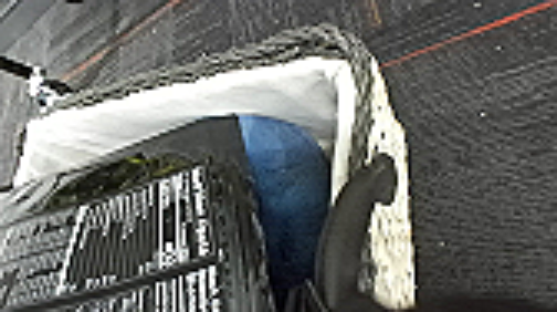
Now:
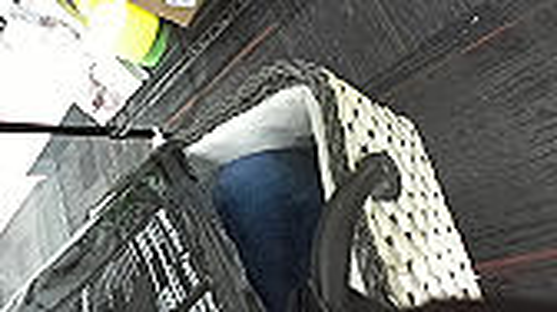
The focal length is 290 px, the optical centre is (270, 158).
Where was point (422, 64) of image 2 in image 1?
[400, 45]
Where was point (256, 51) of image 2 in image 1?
[190, 0]
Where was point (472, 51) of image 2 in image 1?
[480, 37]
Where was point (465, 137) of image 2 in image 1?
[439, 175]
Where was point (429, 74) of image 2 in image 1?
[407, 62]
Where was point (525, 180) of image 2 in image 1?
[530, 280]
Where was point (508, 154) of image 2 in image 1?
[508, 222]
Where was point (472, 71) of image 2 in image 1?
[475, 68]
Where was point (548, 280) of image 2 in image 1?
out of view
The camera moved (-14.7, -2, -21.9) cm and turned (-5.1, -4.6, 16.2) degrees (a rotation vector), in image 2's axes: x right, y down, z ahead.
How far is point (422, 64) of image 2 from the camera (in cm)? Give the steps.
In image 1: (400, 45)
Lens distortion: small
Without the rotation = (400, 45) rotated by (5.1, 4.6, -16.2) degrees = (391, -29)
Disparity in y = -29 - 64 = -93 px
Pixels from centre = -29 - 158 = -187 px
Depth = (focal length · move down - pixels from centre · move ahead) / disparity = (290 · (-2) - (-187) · (-21.9)) / (-93) = (-580 - 4095.3) / (-93) = -4675.3 / (-93) = 50.3 cm
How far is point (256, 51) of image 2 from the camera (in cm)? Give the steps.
In image 1: (190, 0)
Lens distortion: small
Without the rotation = (190, 0) rotated by (5.1, 4.6, -16.2) degrees = (166, -4)
Disparity in x = 166 - 256 = -90 px
Pixels from centre = 166 - 270 = -104 px
Depth = (focal length · move right - pixels from centre · move ahead) / disparity = (290 · (-14.7) - (-104) · (-21.9)) / (-90) = (-4263 - 2277.6) / (-90) = -6540.6 / (-90) = 72.7 cm
